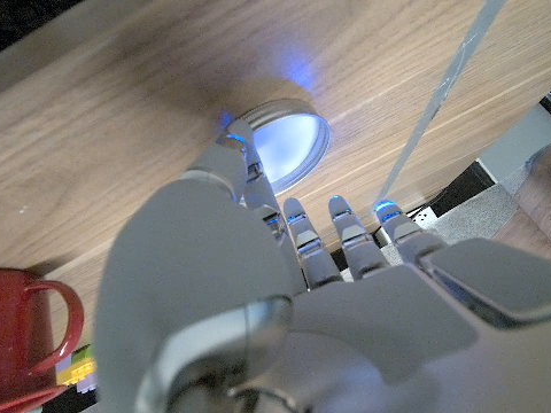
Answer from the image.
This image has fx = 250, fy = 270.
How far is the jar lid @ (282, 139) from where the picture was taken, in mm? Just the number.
175

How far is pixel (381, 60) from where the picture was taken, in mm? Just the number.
160

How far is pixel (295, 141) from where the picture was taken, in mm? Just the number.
182

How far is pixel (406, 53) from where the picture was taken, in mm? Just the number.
166

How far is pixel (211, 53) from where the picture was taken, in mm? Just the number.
110

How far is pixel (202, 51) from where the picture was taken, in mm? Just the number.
107

